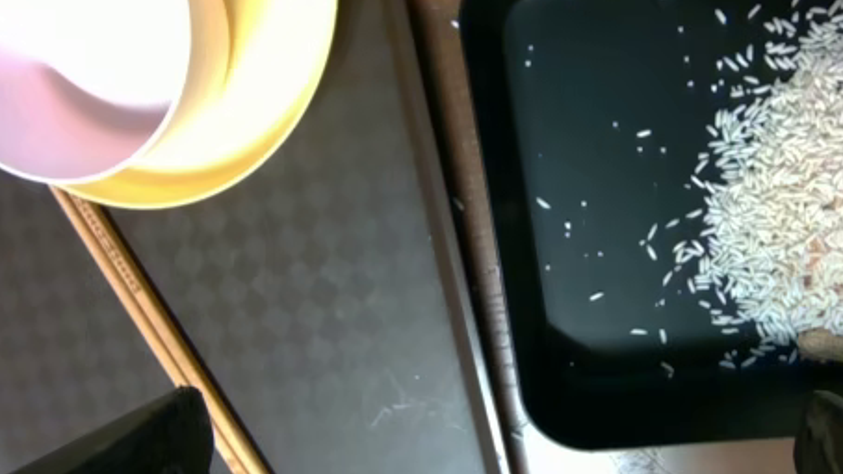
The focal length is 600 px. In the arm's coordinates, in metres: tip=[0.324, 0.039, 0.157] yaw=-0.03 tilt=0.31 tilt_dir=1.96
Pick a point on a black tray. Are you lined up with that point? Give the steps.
Black tray: pixel (606, 75)
Where the gripper would land: (548, 247)
Error right in the image ≈ 0.023 m
Error up in the image ≈ 0.072 m
Image right, in the arm's axes = (cos(yaw), sin(yaw)) = (cos(-0.03), sin(-0.03)) = (1.000, -0.030)
Image up, in the arm's axes = (-sin(yaw), cos(yaw)) = (0.030, 1.000)
Move = error right · image right + error up · image up = 0.023 · (1.000, -0.030) + 0.072 · (0.030, 1.000) = (0.025, 0.071) m
Target = tip + move = (0.324, 0.039) + (0.025, 0.071) = (0.349, 0.110) m
Distance to move = √(0.025² + 0.071²) = 0.075 m
Lined up (within 0.02 m)? 0.075 ≥ 0.02, so no
